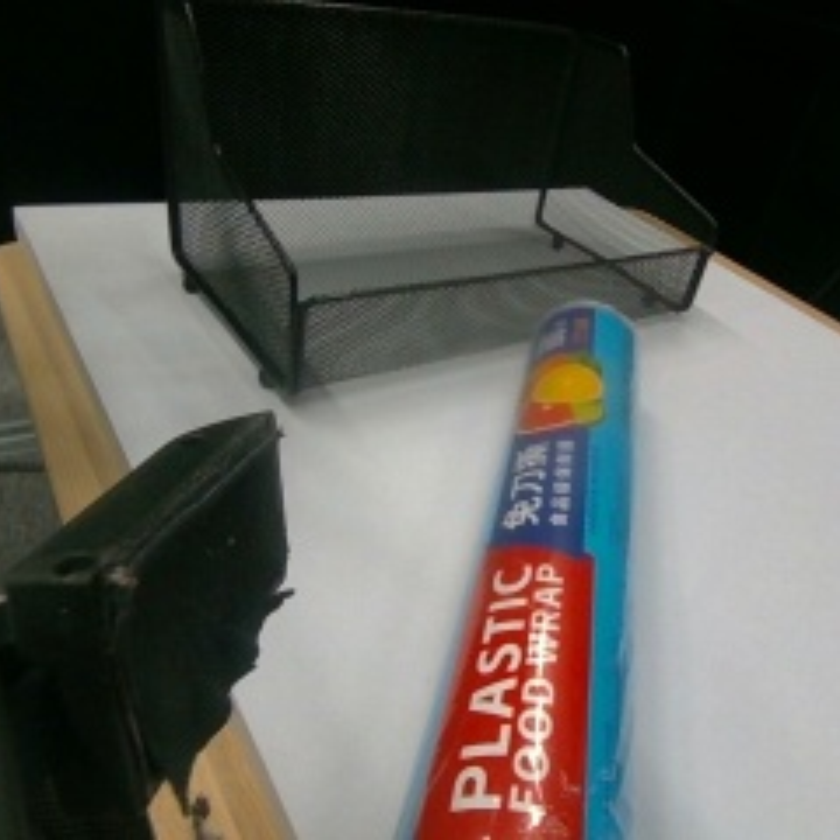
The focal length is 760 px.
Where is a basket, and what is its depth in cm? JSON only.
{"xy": [337, 120], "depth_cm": 48.2}
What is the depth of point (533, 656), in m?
0.206
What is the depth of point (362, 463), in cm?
35.3
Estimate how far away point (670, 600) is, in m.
0.319
